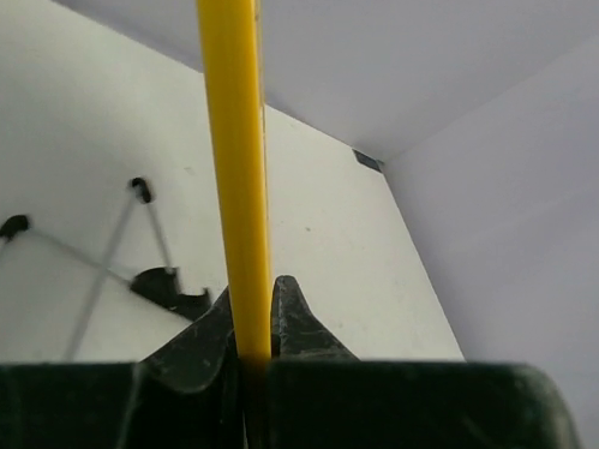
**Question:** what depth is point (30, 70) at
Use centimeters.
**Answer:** roughly 40.4 centimeters

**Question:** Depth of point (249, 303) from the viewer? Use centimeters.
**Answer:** roughly 8.0 centimeters

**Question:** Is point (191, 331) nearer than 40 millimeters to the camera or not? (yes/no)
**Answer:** no

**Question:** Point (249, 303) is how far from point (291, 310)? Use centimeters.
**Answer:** roughly 3.1 centimeters

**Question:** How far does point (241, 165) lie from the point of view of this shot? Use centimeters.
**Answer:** roughly 6.5 centimeters

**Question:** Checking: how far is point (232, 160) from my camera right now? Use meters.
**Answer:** roughly 0.065 meters

